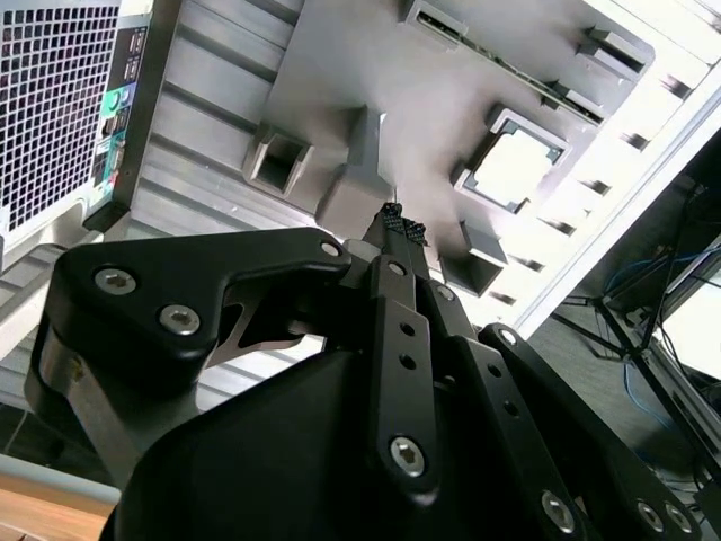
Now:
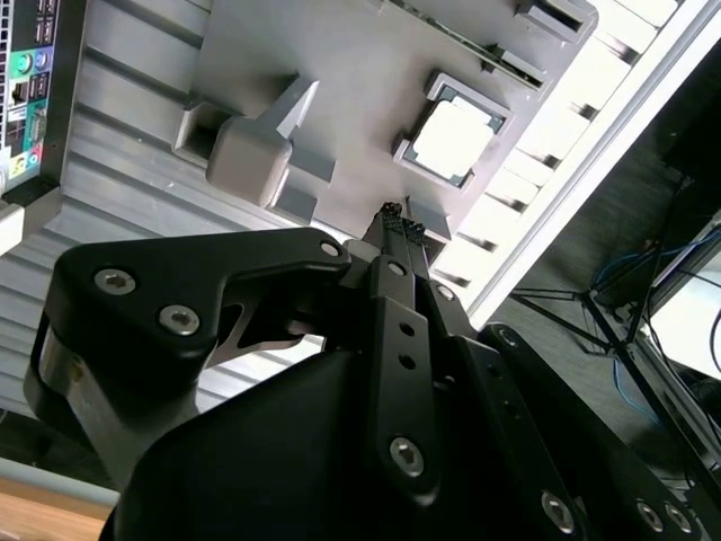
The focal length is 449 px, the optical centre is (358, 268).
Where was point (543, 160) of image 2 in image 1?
[592, 186]
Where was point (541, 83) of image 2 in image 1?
[601, 120]
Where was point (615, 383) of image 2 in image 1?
[625, 386]
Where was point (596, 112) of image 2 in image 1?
[646, 142]
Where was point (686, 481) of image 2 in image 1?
[695, 484]
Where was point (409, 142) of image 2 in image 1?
[470, 171]
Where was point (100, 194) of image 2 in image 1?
[165, 217]
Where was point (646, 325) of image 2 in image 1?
[658, 329]
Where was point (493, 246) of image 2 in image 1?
[541, 266]
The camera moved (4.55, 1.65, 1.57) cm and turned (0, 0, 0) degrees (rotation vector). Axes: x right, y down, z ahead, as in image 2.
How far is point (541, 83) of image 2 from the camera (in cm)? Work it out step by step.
Match in image 1: (601, 120)
Lens distortion: small
With the camera's turn undone = (601, 120) rotated by (0, 0, 0) degrees = (601, 120)
Disparity in x = 601 - 541 = 60 px
Pixels from centre = 601 - 358 = 243 px
Depth = (focal length * move right - pixels from centre * move ahead) / disparity = (449 * 4.55 - 243 * 1.57) / 60 = (2042.95 - 381.51) / 60 = 1661.44 / 60 = 27.7 cm
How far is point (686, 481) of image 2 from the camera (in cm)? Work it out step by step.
Match in image 1: (695, 484)
Lens distortion: small
With the camera's turn undone = (695, 484) rotated by (0, 0, 0) degrees = (695, 484)
Disparity in x = 695 - 686 = 9 px, too small to triangulate
Estimated depth ≈ 185.5 cm
